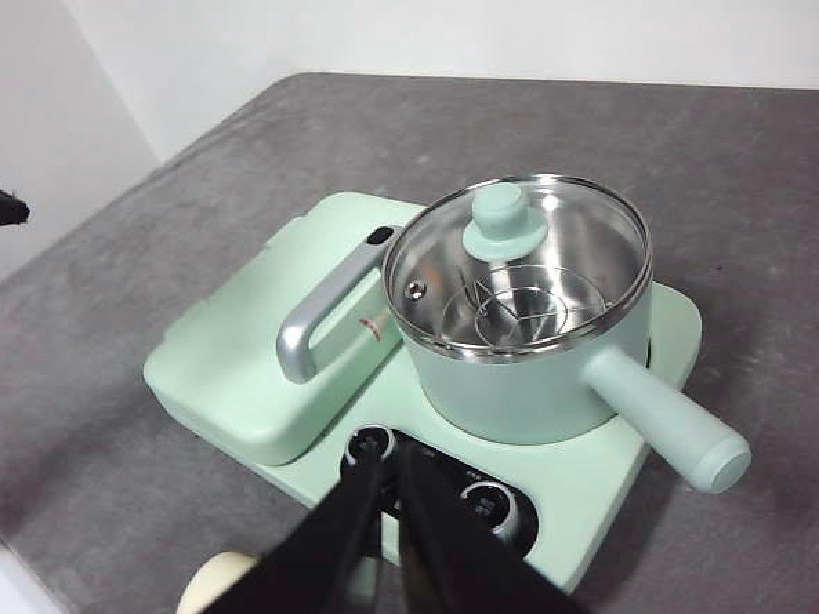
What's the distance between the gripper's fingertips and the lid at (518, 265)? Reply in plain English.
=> About 26 centimetres straight-line.
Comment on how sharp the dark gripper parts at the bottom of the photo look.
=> The dark gripper parts at the bottom look blurry and out of focus.
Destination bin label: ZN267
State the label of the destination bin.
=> The destination bin label is ZN267.
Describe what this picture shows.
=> A pale green countertop cooking appliance with two control dials holds a glass-lidded saucepan beside a closed compartment with a silver handle, with dark gripper parts in the foreground.
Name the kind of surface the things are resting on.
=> A dark grey tabletop
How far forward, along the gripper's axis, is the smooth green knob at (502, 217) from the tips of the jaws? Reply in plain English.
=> Approx. 22 centimetres.
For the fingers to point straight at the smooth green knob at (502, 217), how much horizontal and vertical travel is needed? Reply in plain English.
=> It needs 6 centimetres right and 0 centimetres up.
